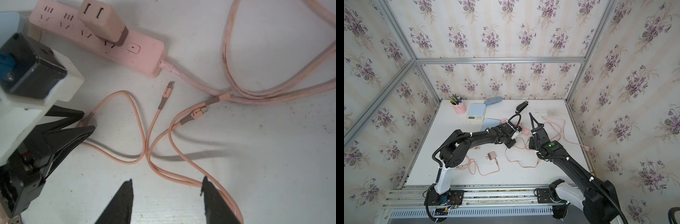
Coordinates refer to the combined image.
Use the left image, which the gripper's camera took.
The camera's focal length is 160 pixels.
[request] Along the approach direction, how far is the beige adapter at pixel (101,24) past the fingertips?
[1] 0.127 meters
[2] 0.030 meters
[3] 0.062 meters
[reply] 1
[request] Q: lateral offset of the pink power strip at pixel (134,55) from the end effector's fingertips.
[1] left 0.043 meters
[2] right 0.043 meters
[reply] 1
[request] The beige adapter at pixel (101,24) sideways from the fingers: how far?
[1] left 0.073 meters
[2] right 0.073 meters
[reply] 1
